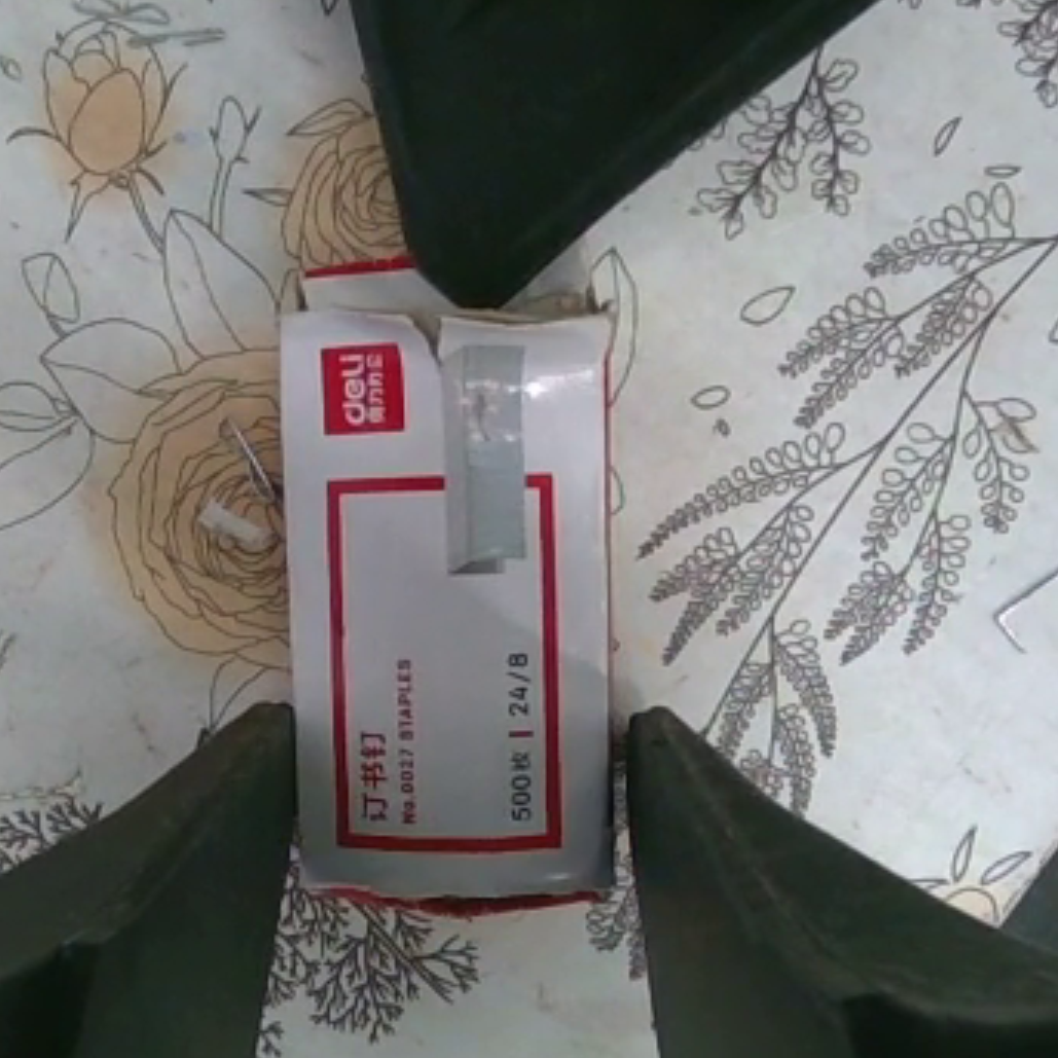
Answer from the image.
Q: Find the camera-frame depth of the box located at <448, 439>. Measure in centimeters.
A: I'd say 13.5 cm.
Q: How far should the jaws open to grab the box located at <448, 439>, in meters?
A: It's about 0.036 m across.
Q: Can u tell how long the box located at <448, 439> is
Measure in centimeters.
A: I'd put the box located at <448, 439> at 6.6 cm.
